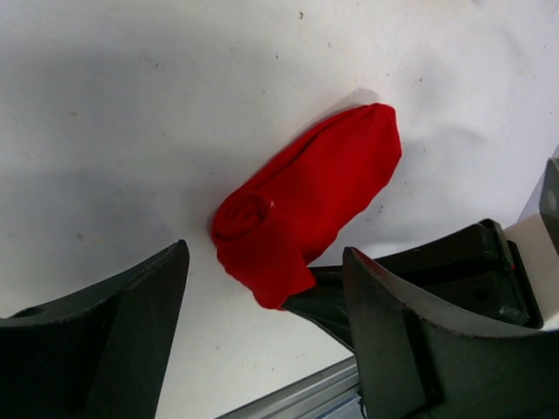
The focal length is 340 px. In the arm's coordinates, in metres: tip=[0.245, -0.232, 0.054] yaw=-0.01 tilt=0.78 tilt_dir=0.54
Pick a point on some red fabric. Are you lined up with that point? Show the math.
Red fabric: at (282, 218)
Where the gripper would land, going straight down: (214, 214)
Gap right in the picture ≈ 0.029 m
Gap up in the picture ≈ -0.004 m
Picture right, in the arm's axes = (cos(yaw), sin(yaw)) = (cos(-0.01), sin(-0.01)) = (1.000, -0.010)
Picture up, in the arm's axes = (-sin(yaw), cos(yaw)) = (0.010, 1.000)
Move = gap right × picture right + gap up × picture up = 0.029 × (1.000, -0.010) + (-0.004) × (0.010, 1.000) = (0.029, -0.004) m
New position = tip + move = (0.245, -0.232) + (0.029, -0.004) = (0.274, -0.236) m
Length of the move = √(0.029² + (-0.004)²) = 0.029 m
Lined up (within 0.02 m)? 0.029 ≥ 0.02, so no
